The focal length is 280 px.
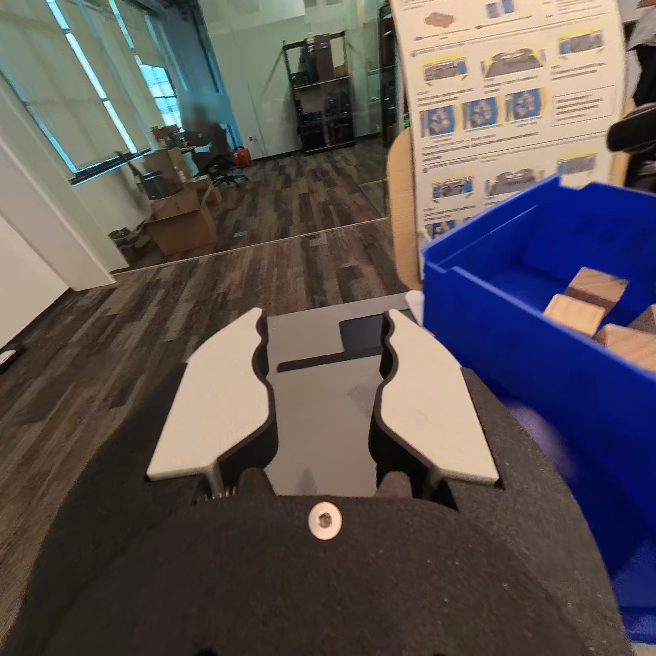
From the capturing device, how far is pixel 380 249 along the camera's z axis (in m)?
2.36

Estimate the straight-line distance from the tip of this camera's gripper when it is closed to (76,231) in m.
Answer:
3.60

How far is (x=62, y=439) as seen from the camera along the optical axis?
55.26 inches

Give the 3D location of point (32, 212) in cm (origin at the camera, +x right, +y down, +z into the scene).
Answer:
(-240.2, -94.3, 223.9)

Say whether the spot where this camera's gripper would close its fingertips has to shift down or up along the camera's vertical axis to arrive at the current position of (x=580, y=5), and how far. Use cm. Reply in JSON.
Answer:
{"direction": "up", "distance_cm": 41.4}

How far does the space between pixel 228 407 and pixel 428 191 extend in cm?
43.2

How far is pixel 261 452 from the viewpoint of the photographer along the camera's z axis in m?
0.07

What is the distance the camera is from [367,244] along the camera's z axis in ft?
8.07

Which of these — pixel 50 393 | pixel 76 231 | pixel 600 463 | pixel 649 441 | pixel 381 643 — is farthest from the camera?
pixel 76 231

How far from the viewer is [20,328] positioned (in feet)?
7.24

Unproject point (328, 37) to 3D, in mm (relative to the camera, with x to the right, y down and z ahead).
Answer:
(9, -5100, 4831)

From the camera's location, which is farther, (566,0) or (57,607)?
(566,0)

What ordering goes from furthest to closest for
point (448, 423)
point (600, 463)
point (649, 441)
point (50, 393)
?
point (50, 393), point (600, 463), point (649, 441), point (448, 423)

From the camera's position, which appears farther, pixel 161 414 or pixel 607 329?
pixel 607 329

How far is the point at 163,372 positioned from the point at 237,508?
6.164ft

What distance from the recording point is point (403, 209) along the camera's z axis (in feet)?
1.36

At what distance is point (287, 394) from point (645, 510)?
0.42 metres

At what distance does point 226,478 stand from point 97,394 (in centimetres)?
205.9

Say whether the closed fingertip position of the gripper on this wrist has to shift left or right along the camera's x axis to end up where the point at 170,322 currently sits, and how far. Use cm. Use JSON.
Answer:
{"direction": "left", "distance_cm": 116.7}

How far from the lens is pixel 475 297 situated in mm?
222

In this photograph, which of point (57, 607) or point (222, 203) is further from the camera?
point (222, 203)

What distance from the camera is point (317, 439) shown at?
425 millimetres

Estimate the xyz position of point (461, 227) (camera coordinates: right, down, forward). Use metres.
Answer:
(0.131, -0.099, 0.269)

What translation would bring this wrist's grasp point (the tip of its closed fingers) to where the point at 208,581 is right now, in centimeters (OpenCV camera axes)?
(-1.7, 4.7, -10.2)

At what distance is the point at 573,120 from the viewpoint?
376 millimetres

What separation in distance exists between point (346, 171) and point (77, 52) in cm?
374.4

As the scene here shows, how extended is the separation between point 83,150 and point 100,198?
23.68 inches
